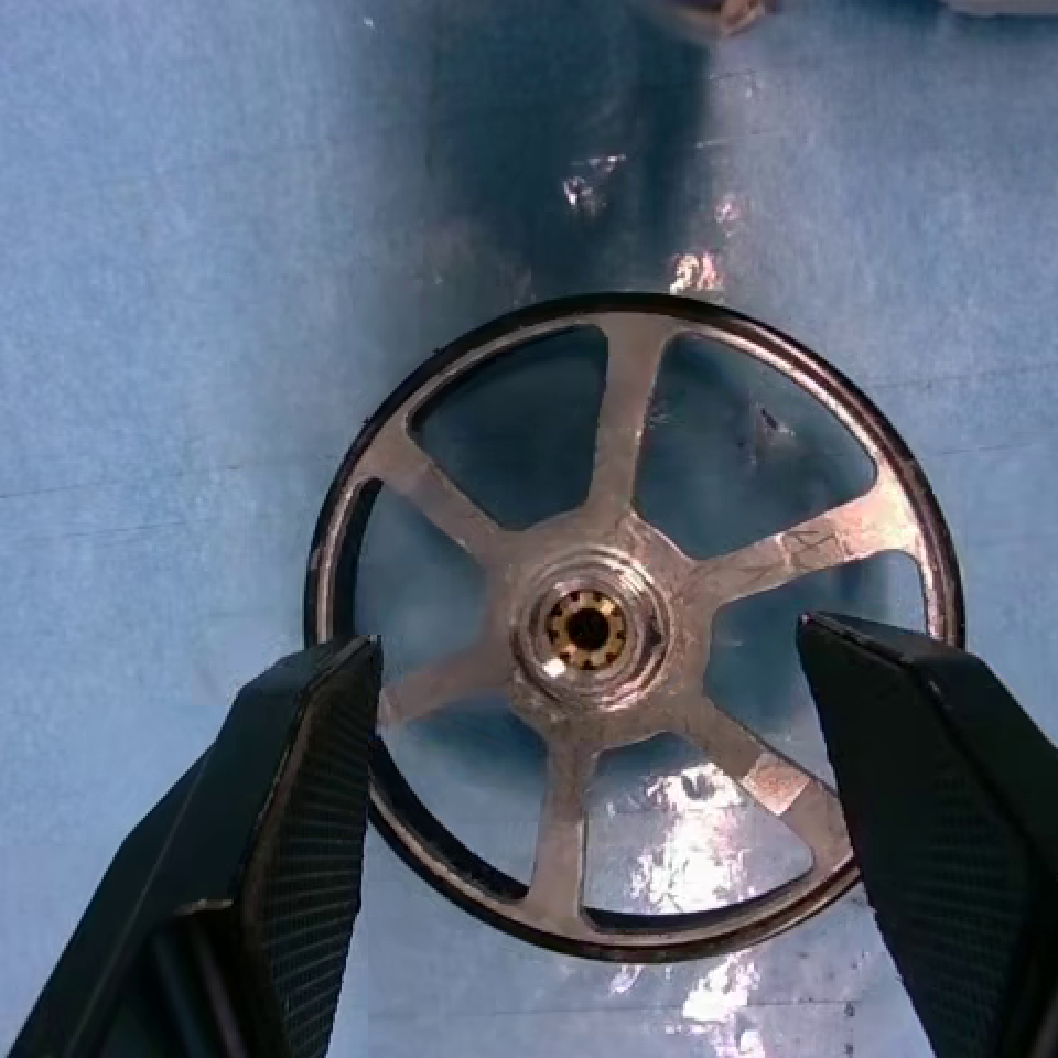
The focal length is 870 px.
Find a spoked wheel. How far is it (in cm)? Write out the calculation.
Position in the image: (600, 611)
Edge pixels: (489, 920), (752, 323)
Span in pixels = sqrt((752 - 489)^2 + (920 - 323)^2) = 652 px
Actual span: about 9.0 cm
Distance from the camera = focal length * actual span / span in pixels = 870 * 9.0 / 652 = 12.0 cm
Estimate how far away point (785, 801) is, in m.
0.112
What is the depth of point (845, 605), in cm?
12.8
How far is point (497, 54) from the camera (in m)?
0.122
